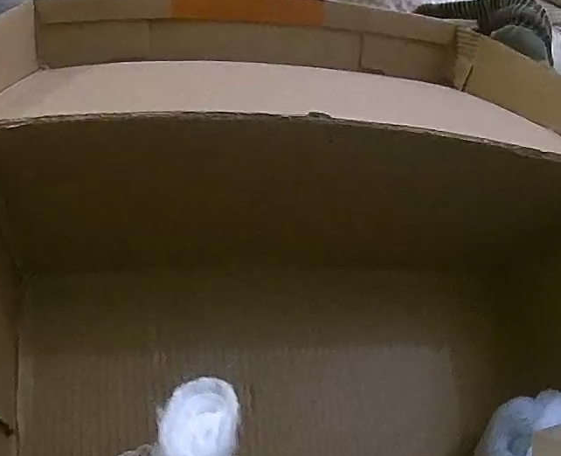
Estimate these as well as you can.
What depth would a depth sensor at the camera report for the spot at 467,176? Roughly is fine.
22 cm

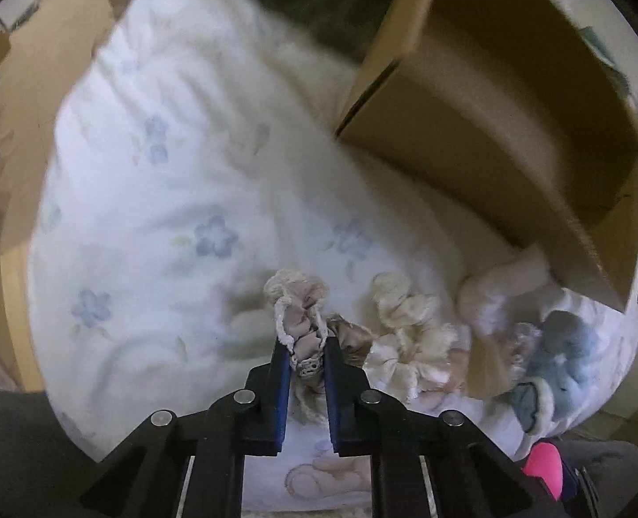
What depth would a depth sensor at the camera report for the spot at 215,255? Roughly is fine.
13 cm

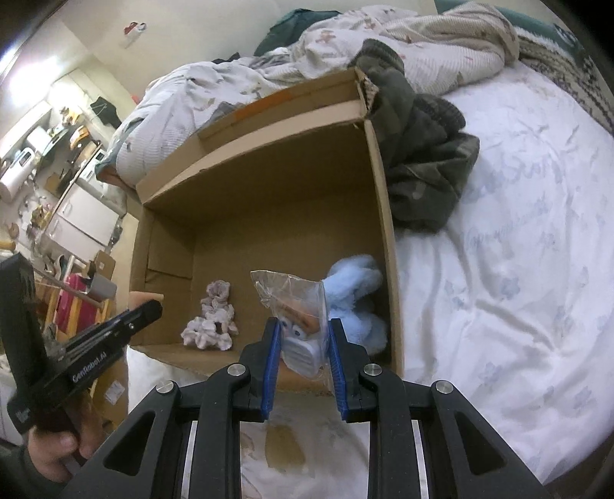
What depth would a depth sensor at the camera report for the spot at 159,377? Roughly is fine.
29 cm

